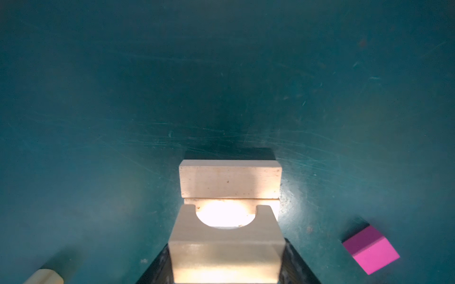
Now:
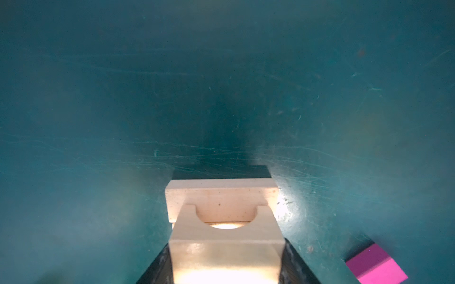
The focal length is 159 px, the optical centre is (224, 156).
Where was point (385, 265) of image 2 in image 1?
[379, 245]
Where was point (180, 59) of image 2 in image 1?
[195, 46]
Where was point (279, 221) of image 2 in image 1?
[281, 201]
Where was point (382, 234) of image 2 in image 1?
[378, 216]
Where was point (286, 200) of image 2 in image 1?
[288, 182]
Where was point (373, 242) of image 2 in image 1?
[369, 224]
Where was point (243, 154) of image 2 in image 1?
[250, 137]
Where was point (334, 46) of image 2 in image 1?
[337, 37]
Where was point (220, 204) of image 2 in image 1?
[228, 181]
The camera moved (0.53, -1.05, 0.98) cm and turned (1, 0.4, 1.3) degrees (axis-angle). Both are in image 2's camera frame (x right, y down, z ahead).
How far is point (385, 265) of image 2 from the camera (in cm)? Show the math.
In image 1: (379, 245)
Lens distortion: small, but non-square pixels can throw off triangulation
Estimated depth ~ 12.5 cm
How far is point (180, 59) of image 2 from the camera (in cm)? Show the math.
In image 1: (195, 46)
Lens distortion: small, but non-square pixels can throw off triangulation
Estimated depth ~ 9.4 cm
